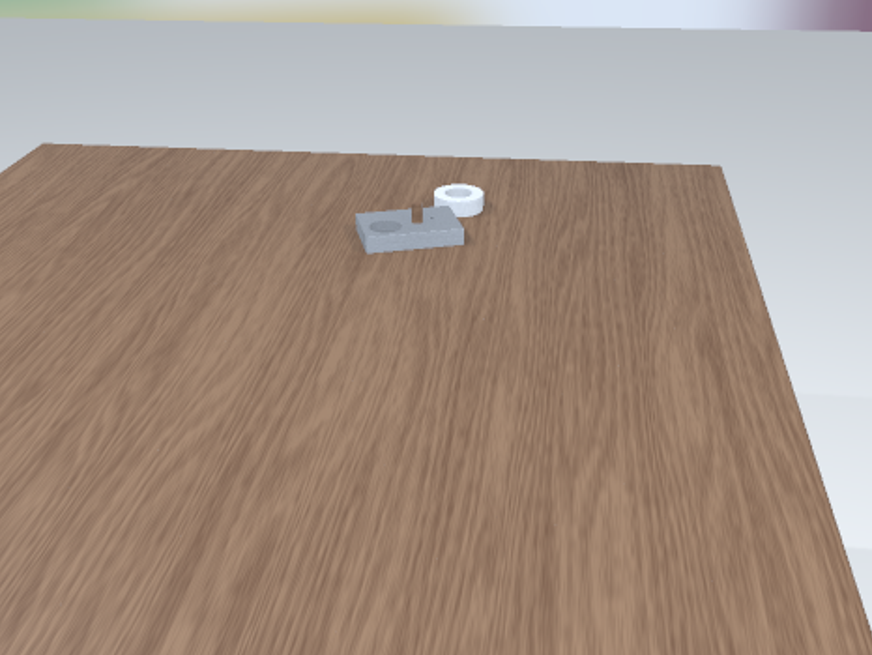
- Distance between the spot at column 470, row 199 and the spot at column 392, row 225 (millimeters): 107
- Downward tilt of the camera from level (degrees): 27
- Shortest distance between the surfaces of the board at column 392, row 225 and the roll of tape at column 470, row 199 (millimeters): 11
